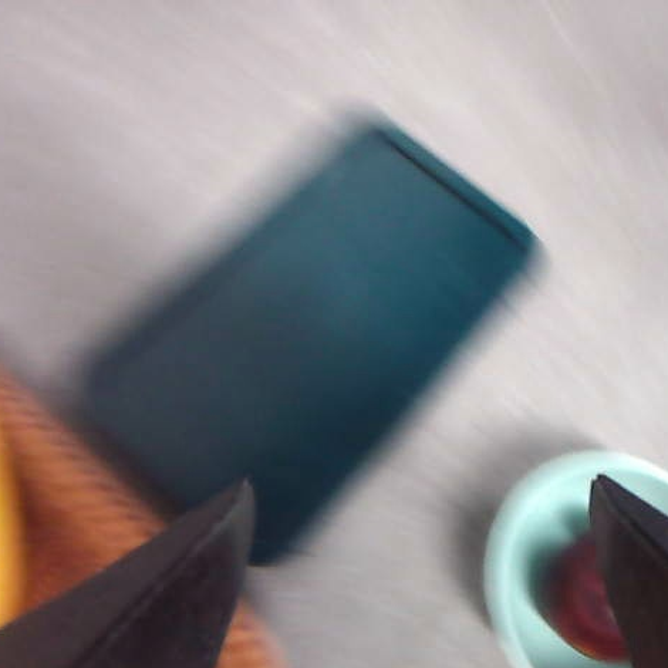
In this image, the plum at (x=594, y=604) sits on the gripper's right.
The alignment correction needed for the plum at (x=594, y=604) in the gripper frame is 76 millimeters to the right and 142 millimeters down.
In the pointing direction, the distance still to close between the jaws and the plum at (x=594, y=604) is 127 millimeters.
